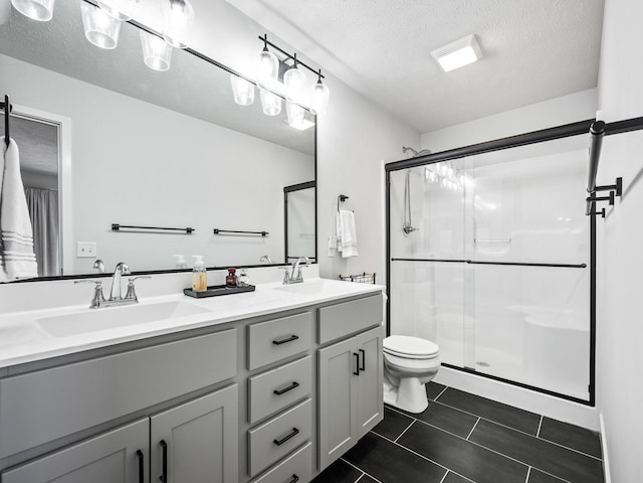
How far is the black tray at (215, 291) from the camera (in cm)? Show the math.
Endpoints: (184, 294), (255, 287)
Real size ≈ 35.4 cm
Size in pixels = √((255 − 184)² + (294 − 287)²) = 71 px
Focal length ≈ 300 px
Depth = focal length × real size / size in pixels = 300 × 35.4 / 71 = 149.6 cm
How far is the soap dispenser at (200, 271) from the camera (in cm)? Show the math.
Endpoints: (199, 255), (199, 292)
Real size ≈ 17.7 cm
Size in pixels = 292 − 255 = 37 px
Depth = focal length × real size / size in pixels = 300 × 17.7 / 37 = 143.5 cm
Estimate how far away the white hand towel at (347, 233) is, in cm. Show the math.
Endpoints: (344, 209), (348, 257)
Real size ≈ 37.1 cm
Size in pixels = √((348 − 344)² + (257 − 209)²) = 48 px
Depth = focal length × real size / size in pixels = 300 × 37.1 / 48 = 231.9 cm
